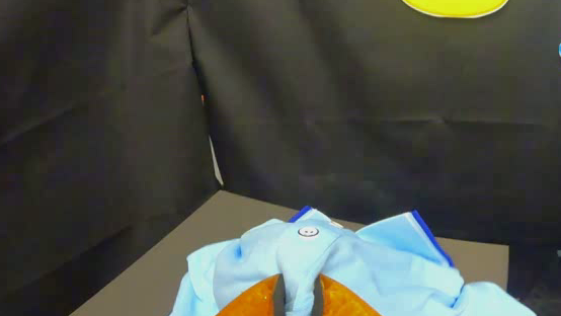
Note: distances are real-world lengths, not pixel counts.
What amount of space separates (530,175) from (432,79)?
388 millimetres

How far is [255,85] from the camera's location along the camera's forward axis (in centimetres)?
76.3

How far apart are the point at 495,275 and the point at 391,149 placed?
1.820 ft

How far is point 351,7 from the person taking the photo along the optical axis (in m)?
0.649

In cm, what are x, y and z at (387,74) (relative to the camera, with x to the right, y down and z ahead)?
(24.4, -21.9, 69.9)

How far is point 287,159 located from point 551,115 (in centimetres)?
68.7

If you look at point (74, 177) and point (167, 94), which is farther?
point (167, 94)

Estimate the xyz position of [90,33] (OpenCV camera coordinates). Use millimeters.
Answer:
(-403, -283, 545)

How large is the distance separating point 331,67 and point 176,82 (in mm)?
365

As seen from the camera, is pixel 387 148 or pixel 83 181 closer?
pixel 83 181

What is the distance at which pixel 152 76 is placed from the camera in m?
0.672

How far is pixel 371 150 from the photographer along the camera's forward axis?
79.3 centimetres

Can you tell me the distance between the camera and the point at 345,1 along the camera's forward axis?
645mm

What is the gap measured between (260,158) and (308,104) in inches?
7.96

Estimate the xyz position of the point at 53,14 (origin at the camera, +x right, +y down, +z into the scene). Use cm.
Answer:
(-47.0, -31.4, 46.9)

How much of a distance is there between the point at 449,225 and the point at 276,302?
0.840 meters

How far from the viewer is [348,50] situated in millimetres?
699

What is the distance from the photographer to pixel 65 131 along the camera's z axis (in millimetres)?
552

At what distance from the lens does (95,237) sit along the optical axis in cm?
63.0

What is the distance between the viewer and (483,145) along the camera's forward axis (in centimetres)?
67.8
